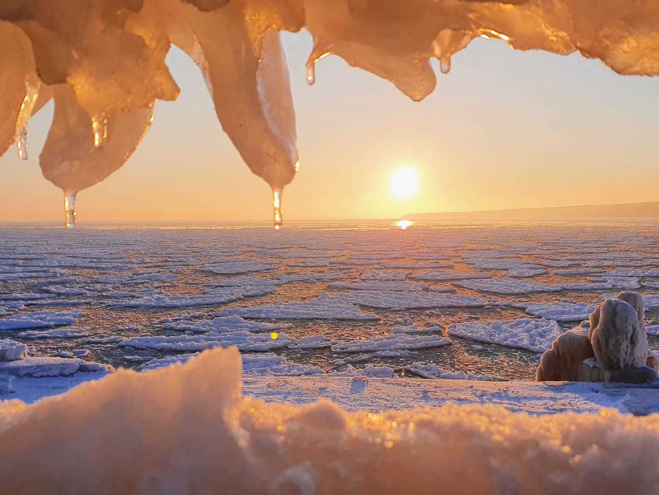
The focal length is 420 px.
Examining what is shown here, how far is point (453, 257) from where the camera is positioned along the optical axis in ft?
40.4

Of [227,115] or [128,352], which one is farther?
[128,352]

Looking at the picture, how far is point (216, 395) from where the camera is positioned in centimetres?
64

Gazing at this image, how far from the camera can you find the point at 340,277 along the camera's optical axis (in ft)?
27.2

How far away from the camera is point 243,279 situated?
26.6 feet

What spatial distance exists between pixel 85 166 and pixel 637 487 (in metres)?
2.24

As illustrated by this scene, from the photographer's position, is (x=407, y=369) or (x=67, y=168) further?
(x=407, y=369)

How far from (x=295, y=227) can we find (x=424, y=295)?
4253 cm

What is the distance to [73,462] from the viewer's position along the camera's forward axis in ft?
1.88

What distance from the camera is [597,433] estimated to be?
25.0 inches

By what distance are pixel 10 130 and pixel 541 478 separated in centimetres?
210

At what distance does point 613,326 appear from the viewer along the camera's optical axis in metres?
2.07

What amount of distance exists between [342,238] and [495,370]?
2072 cm

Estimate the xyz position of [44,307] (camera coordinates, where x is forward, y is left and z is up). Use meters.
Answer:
(5.65, 3.80, -0.80)

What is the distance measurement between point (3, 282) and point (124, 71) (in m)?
8.38

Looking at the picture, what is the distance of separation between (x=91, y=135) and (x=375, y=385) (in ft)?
5.87

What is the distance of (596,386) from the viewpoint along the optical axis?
2.08 meters

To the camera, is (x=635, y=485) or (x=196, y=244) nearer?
(x=635, y=485)

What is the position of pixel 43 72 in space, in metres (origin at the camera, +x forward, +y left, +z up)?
(1.50, 1.02, 0.62)

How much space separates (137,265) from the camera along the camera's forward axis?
11.0 metres

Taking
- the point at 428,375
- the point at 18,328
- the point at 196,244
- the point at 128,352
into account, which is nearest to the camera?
the point at 428,375

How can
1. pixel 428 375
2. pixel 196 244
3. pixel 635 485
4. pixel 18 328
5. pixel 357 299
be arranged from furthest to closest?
1. pixel 196 244
2. pixel 357 299
3. pixel 18 328
4. pixel 428 375
5. pixel 635 485

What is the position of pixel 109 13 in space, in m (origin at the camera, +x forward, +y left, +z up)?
(1.43, 0.74, 0.79)
